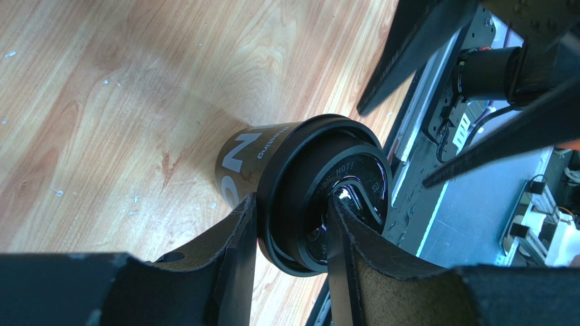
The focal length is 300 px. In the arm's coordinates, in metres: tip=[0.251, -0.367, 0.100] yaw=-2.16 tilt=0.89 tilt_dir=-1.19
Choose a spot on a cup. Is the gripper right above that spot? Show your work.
Cup: at (253, 157)
Where the gripper would land: (292, 203)
Gap right in the picture ≈ -0.009 m
Gap up in the picture ≈ 0.022 m
Picture right, in the arm's axes = (cos(yaw), sin(yaw)) = (cos(-2.16), sin(-2.16)) = (-0.556, -0.831)
Picture up, in the arm's axes = (-sin(yaw), cos(yaw)) = (0.831, -0.556)
Move = gap right × picture right + gap up × picture up = -0.009 × (-0.556, -0.831) + 0.022 × (0.831, -0.556) = (0.023, -0.005) m
New position = tip + move = (0.251, -0.367) + (0.023, -0.005) = (0.274, -0.372) m
Length of the move = √(0.023² + (-0.005)²) = 0.024 m
Lined up (within 0.02 m)? 0.024 ≥ 0.02, so no
